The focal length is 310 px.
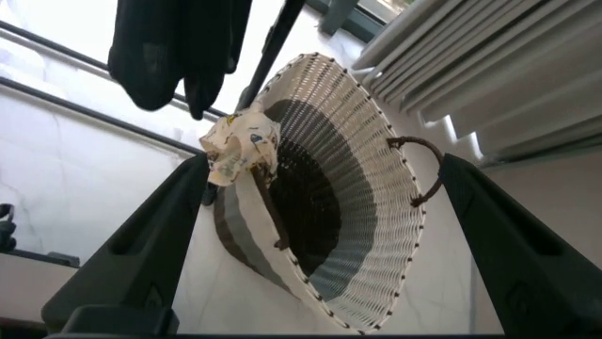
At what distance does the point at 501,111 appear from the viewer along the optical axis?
1.12 metres

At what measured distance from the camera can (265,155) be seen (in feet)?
1.47

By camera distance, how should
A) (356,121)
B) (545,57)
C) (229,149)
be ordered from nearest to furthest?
(229,149) < (356,121) < (545,57)

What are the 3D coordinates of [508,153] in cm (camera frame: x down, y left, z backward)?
(-6.8, -86.8, -125.2)

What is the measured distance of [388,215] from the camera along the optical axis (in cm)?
68.0

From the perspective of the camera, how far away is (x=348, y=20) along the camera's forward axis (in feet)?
3.72

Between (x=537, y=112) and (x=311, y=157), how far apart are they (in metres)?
0.88

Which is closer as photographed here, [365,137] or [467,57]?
[365,137]

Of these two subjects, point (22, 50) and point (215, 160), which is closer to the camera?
point (215, 160)

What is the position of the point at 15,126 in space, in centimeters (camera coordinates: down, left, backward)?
(-10.1, 67.3, -71.1)

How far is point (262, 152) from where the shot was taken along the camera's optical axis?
1.450 feet

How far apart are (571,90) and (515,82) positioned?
162 mm

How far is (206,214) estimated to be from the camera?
2.815ft

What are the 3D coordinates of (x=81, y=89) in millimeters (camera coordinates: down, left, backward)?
(-209, 573, -790)

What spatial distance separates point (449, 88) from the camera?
3.486 feet

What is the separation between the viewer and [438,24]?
923mm

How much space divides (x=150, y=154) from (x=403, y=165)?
0.64 m

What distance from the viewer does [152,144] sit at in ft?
2.71

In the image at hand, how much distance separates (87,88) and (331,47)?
2.714ft

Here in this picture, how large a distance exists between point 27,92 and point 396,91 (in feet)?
3.67

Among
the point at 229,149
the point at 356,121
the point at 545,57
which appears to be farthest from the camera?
the point at 545,57

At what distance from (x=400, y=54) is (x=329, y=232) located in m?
0.65

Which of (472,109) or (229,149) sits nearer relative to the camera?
(229,149)
